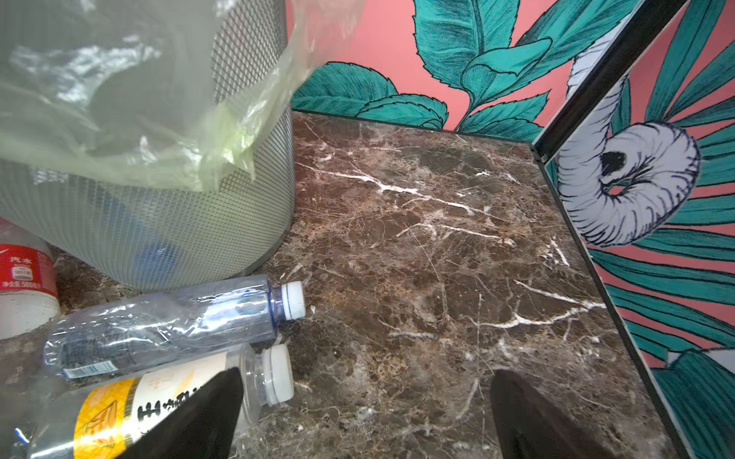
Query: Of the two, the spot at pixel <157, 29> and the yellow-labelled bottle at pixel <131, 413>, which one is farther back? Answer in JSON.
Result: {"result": "yellow-labelled bottle at pixel <131, 413>"}
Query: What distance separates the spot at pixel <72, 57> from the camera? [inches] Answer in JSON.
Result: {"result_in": 3.3}
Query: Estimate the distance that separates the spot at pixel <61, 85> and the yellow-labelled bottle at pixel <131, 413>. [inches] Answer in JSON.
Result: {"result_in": 7.0}
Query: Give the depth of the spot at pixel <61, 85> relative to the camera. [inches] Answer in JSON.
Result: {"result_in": 3.4}
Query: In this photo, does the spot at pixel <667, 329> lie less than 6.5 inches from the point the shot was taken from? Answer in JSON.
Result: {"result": false}
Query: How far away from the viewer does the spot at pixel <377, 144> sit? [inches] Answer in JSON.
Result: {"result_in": 16.8}
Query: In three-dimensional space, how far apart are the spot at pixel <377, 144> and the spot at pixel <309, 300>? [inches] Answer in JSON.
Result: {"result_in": 10.6}
